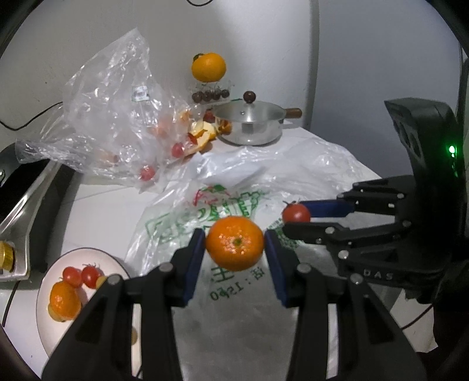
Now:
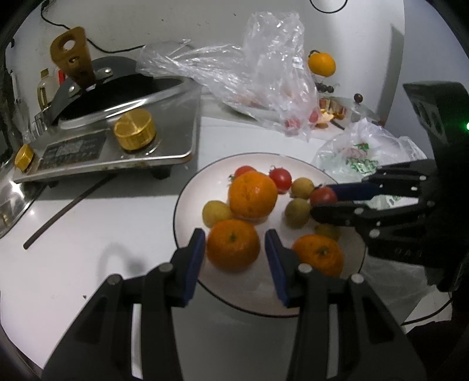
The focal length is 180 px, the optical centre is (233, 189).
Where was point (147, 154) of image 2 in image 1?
[15, 272]
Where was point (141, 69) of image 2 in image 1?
[22, 160]
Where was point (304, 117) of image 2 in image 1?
[159, 160]
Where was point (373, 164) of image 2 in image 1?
[256, 197]
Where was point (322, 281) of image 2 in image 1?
on the gripper
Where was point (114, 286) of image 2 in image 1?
on the gripper
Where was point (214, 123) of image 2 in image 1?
[84, 194]
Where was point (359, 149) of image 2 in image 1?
[212, 193]
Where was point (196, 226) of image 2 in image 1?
[49, 319]
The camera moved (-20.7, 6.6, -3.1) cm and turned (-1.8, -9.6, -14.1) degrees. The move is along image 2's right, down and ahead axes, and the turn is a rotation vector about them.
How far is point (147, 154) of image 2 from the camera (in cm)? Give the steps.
Match in image 1: (15, 272)
Lens distortion: too large to triangulate
Depth by eye ≈ 14.7 cm
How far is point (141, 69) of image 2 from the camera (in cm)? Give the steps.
Match in image 1: (22, 160)
Lens distortion: too large to triangulate
Depth by eye ≈ 26.3 cm
